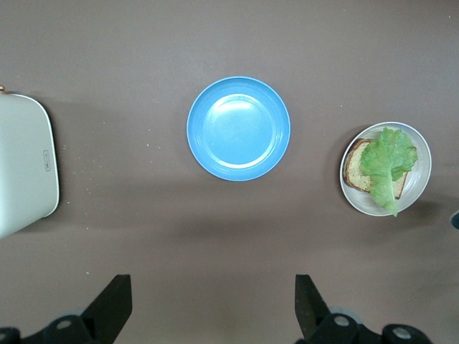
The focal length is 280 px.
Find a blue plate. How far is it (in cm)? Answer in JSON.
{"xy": [238, 129], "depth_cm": 54.9}
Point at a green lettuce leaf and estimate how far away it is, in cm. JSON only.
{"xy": [387, 158], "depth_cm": 54.4}
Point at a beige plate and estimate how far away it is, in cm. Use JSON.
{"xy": [423, 173], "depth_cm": 59.1}
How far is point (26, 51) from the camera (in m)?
0.499
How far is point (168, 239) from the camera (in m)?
0.588
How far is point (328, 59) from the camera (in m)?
0.546
